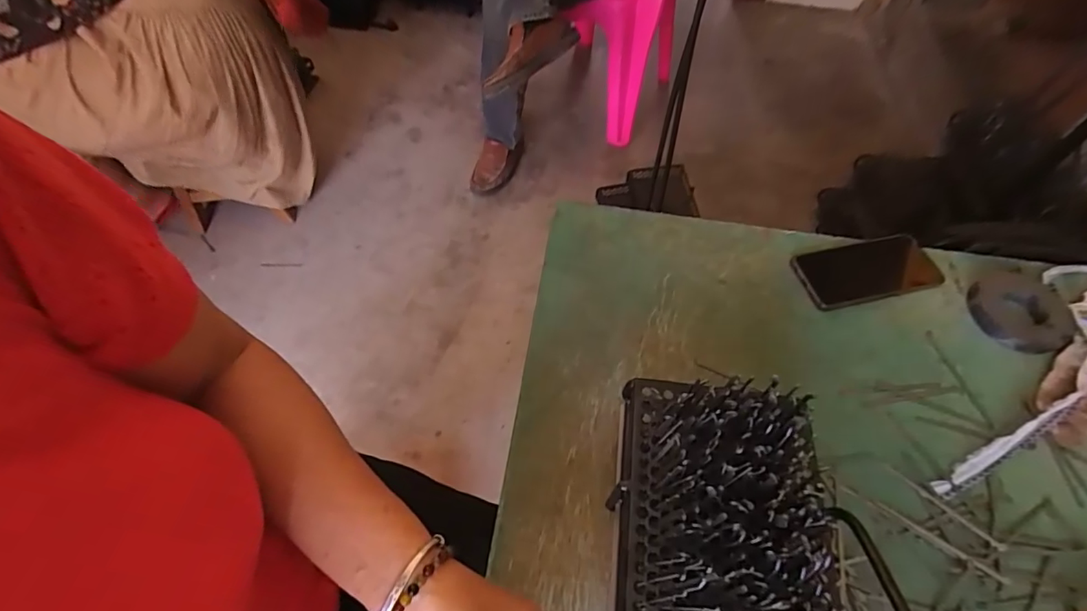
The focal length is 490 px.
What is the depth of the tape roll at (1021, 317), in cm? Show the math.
Opposite edges: (973, 282), (1070, 341)
Physical size across the view ≈ 12.7 cm
Size in pixels = √((1070 - 973)² + (341 - 282)²) = 114 px
Depth = focal length · physical size / size in pixels = 490 · 12.7 / 114 = 54.6 cm
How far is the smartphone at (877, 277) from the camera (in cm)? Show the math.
Opposite edges: (803, 286), (930, 258)
Physical size across the view ≈ 15.2 cm
Size in pixels = √((930 - 803)² + (286 - 258)²) = 130 px
Depth = focal length · physical size / size in pixels = 490 · 15.2 / 130 = 57.3 cm
